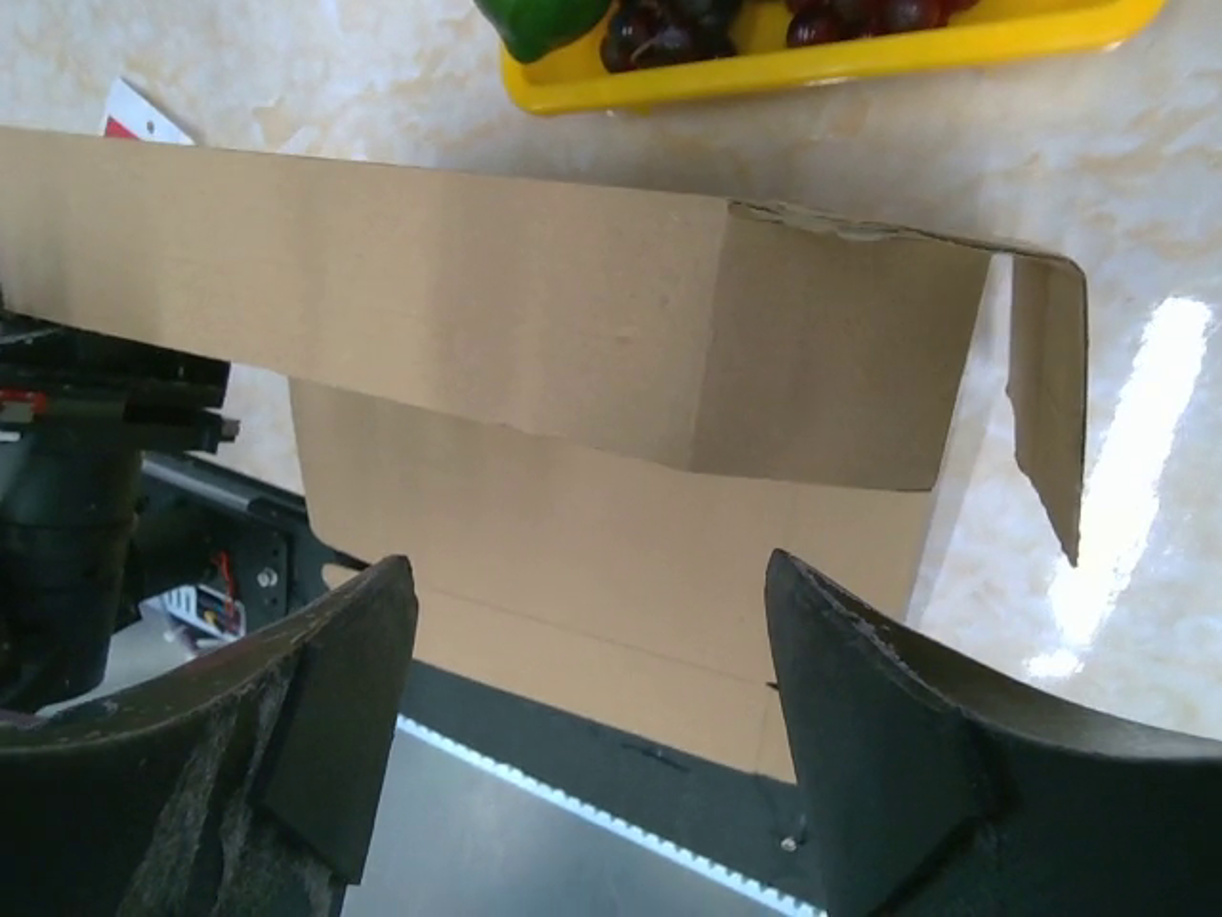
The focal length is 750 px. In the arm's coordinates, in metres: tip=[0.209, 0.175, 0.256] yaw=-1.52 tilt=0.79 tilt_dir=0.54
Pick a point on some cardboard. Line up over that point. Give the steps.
Cardboard: at (579, 396)
Spot straight below the gripper: (809, 418)
Gap right in the picture ≈ -0.020 m
Gap up in the picture ≈ 0.030 m
Picture right, in the arm's axes = (cos(yaw), sin(yaw)) = (cos(-1.52), sin(-1.52)) = (0.051, -0.999)
Picture up, in the arm's axes = (-sin(yaw), cos(yaw)) = (0.999, 0.051)
Move = gap right × picture right + gap up × picture up = -0.020 × (0.051, -0.999) + 0.030 × (0.999, 0.051) = (0.029, 0.022) m
Goal = tip + move = (0.209, 0.175) + (0.029, 0.022) = (0.238, 0.197) m
Length of the move = √(0.029² + 0.022²) = 0.036 m
Lined up before moving (within 0.02 m)? 0.036 ≥ 0.02, so no
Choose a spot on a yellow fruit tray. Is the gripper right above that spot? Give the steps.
Yellow fruit tray: at (999, 29)
Spot straight below the gripper: (809, 418)
Gap right in the picture ≈ 0.067 m
Gap up in the picture ≈ 0.147 m
Picture right, in the arm's axes = (cos(yaw), sin(yaw)) = (cos(-1.52), sin(-1.52)) = (0.051, -0.999)
Picture up, in the arm's axes = (-sin(yaw), cos(yaw)) = (0.999, 0.051)
Move = gap right × picture right + gap up × picture up = 0.067 × (0.051, -0.999) + 0.147 × (0.999, 0.051) = (0.150, -0.059) m
Goal = tip + move = (0.209, 0.175) + (0.150, -0.059) = (0.359, 0.116) m
Length of the move = √(0.150² + (-0.059)²) = 0.161 m
Lined up (within 0.02 m)? 0.161 ≥ 0.02, so no
